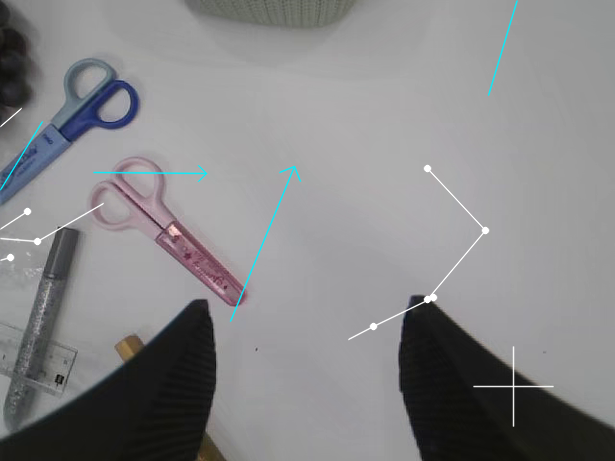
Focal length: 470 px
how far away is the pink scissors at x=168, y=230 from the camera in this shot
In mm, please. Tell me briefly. The depth is 307 mm.
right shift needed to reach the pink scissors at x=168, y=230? No.
